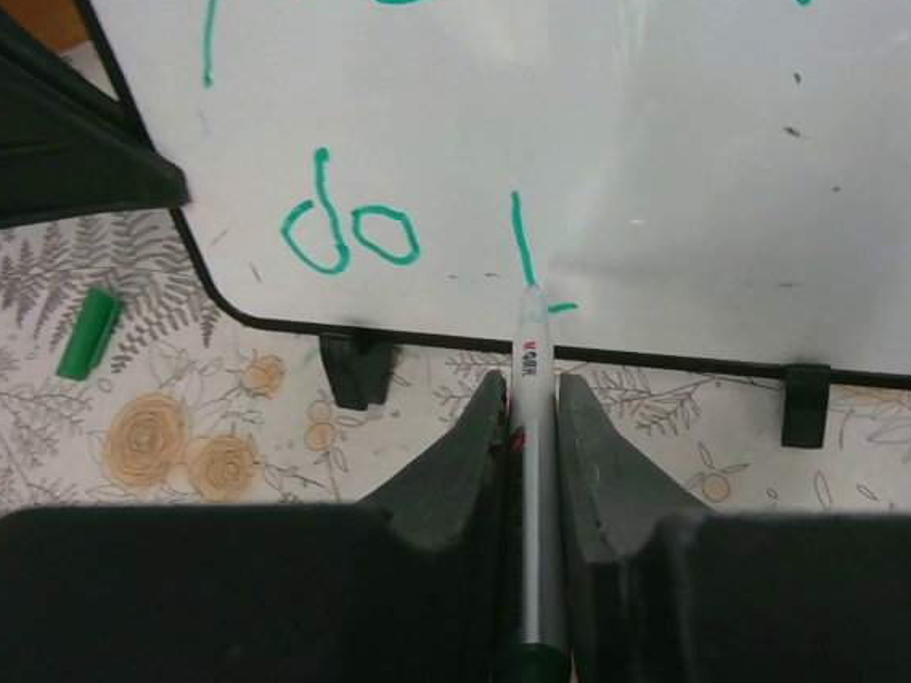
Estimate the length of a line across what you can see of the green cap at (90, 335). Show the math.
True size ~ 3.9 cm
Edge pixels: (74, 378), (107, 293)
Size in the image = sqrt((107 - 74)**2 + (378 - 293)**2) = 91 px
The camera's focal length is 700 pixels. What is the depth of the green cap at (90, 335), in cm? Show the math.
Depth = focal length * true size / size in the image = 700 * 3.9 / 91 = 30.0 cm
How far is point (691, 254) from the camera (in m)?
0.20
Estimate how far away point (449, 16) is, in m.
0.18
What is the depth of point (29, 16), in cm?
36.0
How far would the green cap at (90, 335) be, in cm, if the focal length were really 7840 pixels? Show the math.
Depth = focal length * true size / size in the image = 7840 * 3.9 / 91 = 336.0 cm
